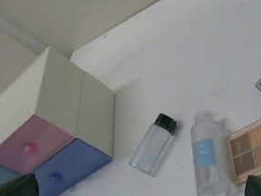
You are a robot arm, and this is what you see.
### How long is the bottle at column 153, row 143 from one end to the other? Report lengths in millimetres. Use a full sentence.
The overall length of the bottle at column 153, row 143 works out to 90 mm.

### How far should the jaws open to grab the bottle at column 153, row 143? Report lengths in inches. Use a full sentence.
To grasp the bottle at column 153, row 143, the gripper must open about 1.7 in.

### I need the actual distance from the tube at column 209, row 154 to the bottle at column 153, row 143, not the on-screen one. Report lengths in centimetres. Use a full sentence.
The tube at column 209, row 154 and the bottle at column 153, row 143 sit about 12.3 cm from each other.

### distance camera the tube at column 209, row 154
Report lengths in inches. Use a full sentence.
Along the camera's viewing axis, the tube at column 209, row 154 is 17.0 in out.

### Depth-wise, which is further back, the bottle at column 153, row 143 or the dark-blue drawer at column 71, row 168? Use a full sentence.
From the camera's viewpoint, the farther of the bottle at column 153, row 143 and the dark-blue drawer at column 71, row 168 is the dark-blue drawer.

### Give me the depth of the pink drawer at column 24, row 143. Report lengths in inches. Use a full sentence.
Seen from the camera, the pink drawer at column 24, row 143 lies at a depth of 23.6 in.

